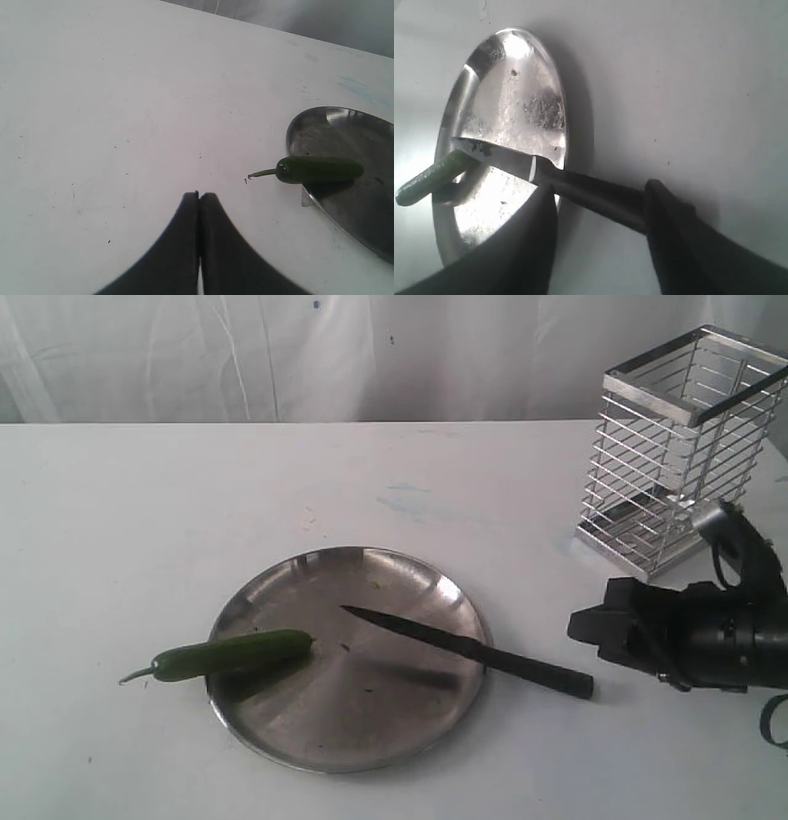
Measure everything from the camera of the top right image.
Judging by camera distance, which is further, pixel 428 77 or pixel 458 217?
pixel 428 77

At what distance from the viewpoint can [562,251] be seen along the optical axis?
8.43 inches

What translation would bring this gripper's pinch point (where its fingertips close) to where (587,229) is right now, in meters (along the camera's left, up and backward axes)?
(0.003, -0.029, -0.082)

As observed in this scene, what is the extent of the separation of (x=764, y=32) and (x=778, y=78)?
0.081ft

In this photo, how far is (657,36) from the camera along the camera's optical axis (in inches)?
7.49

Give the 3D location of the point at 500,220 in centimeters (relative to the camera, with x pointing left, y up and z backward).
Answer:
(8.0, -7.6, -27.0)

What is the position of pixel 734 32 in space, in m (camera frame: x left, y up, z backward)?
(-0.074, 0.052, -0.158)

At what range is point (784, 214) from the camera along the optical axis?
129 mm

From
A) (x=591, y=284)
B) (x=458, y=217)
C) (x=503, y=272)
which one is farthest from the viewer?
(x=458, y=217)

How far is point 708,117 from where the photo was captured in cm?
15.9

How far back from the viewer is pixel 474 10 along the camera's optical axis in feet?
1.325

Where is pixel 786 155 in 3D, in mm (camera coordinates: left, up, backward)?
(-85, -9, -132)

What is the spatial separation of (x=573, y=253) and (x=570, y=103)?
0.109 m

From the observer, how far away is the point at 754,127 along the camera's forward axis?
0.143 m

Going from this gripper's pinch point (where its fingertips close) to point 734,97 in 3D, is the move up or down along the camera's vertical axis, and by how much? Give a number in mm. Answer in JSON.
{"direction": "up", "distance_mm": 52}

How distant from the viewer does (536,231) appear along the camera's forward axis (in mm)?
97

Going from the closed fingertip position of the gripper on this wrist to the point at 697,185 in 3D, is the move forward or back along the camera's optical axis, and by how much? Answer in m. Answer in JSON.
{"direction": "forward", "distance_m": 0.036}

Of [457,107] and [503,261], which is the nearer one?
[503,261]

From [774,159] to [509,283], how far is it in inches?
4.75

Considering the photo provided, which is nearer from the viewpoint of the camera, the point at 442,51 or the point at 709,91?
the point at 709,91

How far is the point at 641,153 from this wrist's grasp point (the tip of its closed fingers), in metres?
0.073

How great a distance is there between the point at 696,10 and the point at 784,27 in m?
0.049

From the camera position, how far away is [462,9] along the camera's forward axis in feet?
1.434

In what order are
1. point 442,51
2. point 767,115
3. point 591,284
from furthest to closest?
1. point 442,51
2. point 591,284
3. point 767,115

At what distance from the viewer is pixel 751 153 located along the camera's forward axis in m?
0.142

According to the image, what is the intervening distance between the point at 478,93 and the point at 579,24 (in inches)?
6.86

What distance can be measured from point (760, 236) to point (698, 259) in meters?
0.087
